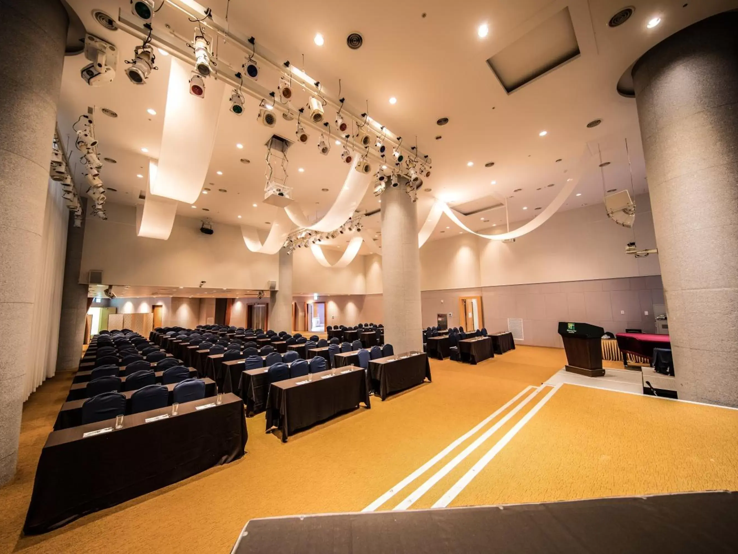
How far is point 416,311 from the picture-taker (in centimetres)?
792

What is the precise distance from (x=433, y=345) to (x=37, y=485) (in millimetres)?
9247

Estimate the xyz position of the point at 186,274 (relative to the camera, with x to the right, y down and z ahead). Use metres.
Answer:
(-7.56, -0.10, 11.60)

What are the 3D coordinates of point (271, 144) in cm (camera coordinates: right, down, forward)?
(-219, -294, 632)

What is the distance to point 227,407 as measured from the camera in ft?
10.6

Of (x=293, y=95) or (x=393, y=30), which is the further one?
(x=293, y=95)

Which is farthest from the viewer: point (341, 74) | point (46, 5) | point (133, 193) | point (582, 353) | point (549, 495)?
point (133, 193)

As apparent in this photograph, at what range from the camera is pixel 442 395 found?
568 cm

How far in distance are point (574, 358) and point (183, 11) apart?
9613 millimetres

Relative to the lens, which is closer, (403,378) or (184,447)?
(184,447)

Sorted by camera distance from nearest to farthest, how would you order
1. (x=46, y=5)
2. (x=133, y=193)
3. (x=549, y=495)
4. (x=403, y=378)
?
(x=549, y=495) → (x=46, y=5) → (x=403, y=378) → (x=133, y=193)

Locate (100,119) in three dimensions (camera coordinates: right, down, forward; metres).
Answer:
(-5.37, -3.12, 5.50)

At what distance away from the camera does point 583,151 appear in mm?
7406

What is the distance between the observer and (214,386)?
4.33 m

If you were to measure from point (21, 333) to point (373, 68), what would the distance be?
558 centimetres

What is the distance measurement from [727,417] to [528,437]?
2598mm

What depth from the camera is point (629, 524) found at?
1.08m

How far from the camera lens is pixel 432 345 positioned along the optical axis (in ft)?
33.0

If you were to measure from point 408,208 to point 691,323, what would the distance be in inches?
227

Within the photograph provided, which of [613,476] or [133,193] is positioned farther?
[133,193]

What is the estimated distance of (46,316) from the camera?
6659 millimetres

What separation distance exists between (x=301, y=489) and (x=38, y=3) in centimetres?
576

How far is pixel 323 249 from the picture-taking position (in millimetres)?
18002
